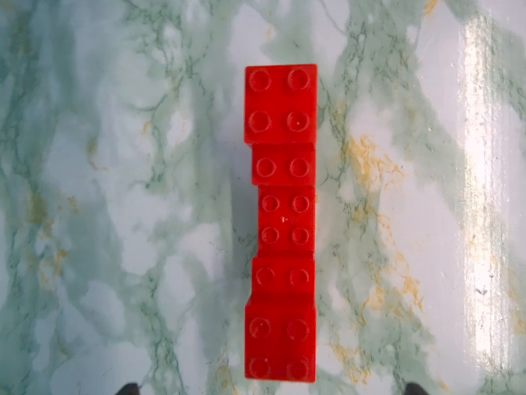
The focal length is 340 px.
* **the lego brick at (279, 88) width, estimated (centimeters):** 3
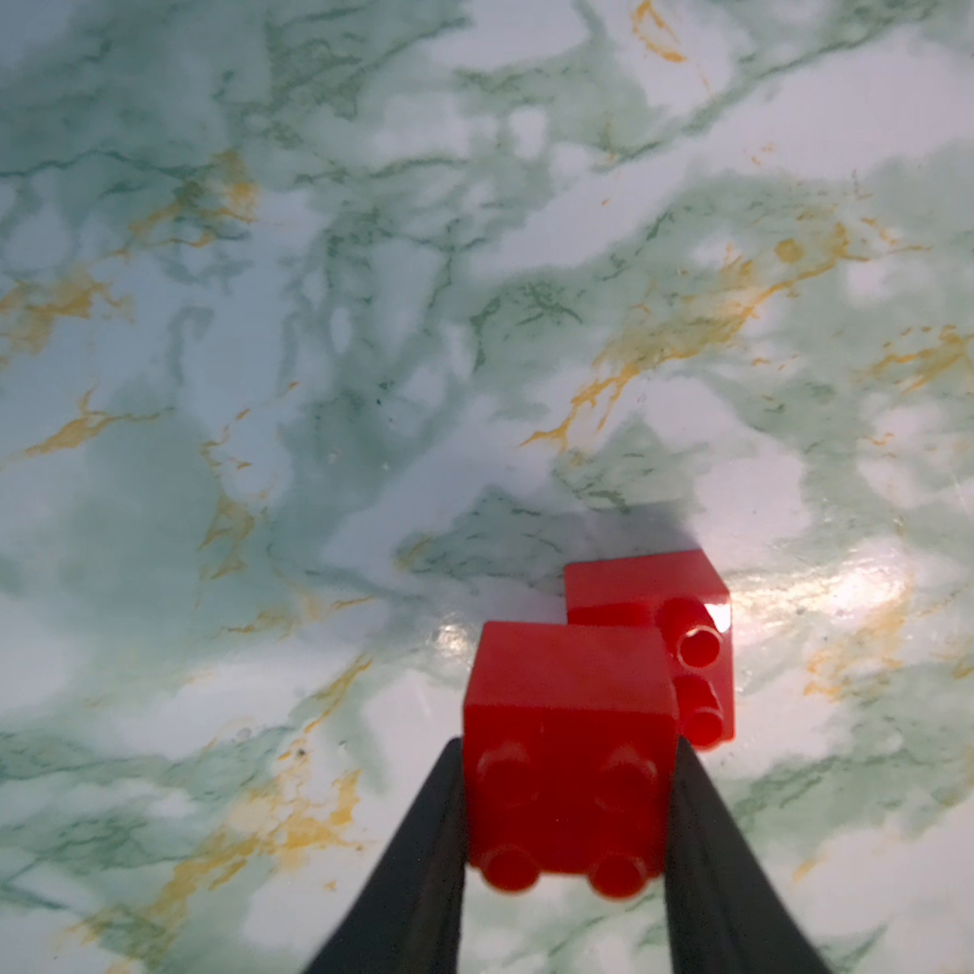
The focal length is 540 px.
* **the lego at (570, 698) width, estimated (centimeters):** 3
